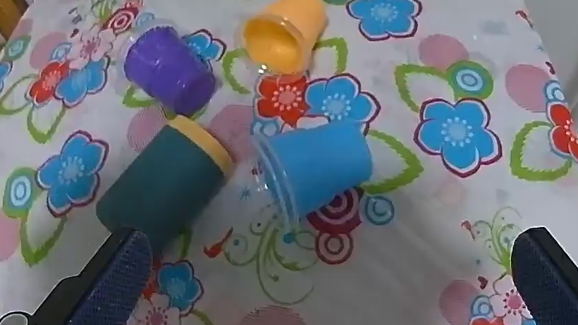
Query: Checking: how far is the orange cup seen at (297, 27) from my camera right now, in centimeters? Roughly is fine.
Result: That's 38 cm.
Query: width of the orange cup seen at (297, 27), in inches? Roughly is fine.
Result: Best guess: 4 in.
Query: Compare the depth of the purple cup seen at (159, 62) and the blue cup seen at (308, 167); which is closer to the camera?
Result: the blue cup
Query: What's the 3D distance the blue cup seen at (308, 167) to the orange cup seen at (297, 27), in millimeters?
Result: ~143 mm
